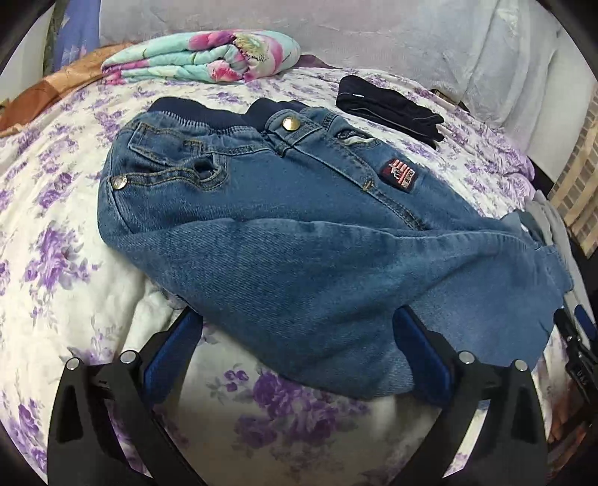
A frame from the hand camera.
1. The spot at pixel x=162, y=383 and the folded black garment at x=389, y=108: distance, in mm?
530mm.
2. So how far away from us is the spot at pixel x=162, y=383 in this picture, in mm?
60mm.
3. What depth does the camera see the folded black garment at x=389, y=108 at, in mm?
392mm.
